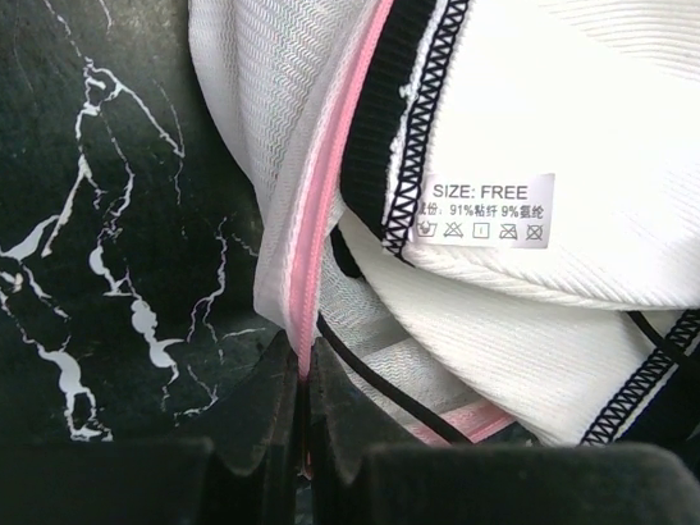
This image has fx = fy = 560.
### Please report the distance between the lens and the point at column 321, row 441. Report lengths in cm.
Somewhere near 8.0 cm.

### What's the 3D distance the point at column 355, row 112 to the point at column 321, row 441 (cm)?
~6.7 cm

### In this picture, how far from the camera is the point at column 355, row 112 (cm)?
Around 11.4 cm.

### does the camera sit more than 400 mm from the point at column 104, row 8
No.

